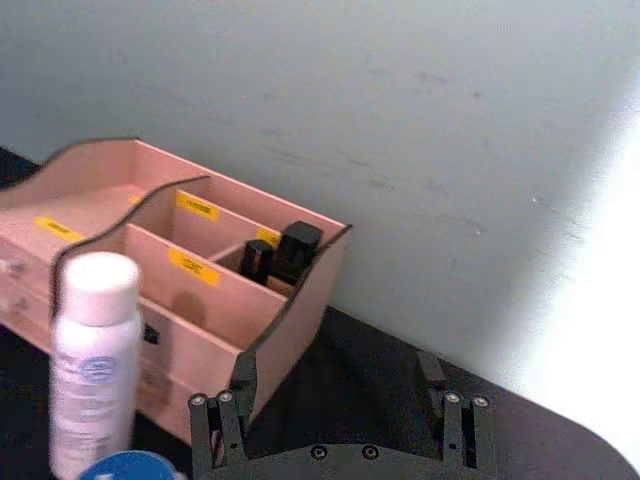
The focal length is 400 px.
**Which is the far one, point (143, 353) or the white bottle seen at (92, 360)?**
point (143, 353)

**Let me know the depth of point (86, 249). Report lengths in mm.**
307 mm

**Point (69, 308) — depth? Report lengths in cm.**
19.8 cm

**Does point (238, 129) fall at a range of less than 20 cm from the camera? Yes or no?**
no

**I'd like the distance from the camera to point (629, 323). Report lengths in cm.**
38.9 cm

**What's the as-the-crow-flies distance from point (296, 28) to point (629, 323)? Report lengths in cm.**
46.2 cm

